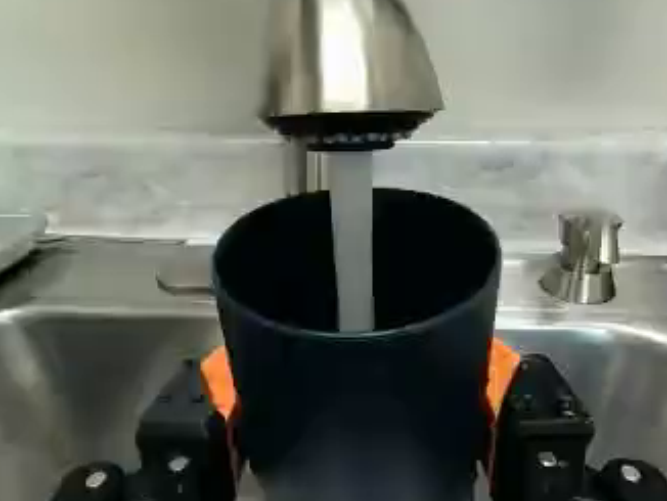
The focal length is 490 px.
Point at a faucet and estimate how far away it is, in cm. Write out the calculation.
Position in the image: (577, 277)
Edges: (576, 301), (587, 212)
Span in pixels = sqrt((587 - 576)^2 + (301 - 212)^2) = 90 px
Physical span: about 6.3 cm
Depth = focal length * physical span / span in pixels = 490 * 6.3 / 90 = 34.3 cm
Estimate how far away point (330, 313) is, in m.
0.154
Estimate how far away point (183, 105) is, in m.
0.442
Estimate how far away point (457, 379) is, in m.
0.101
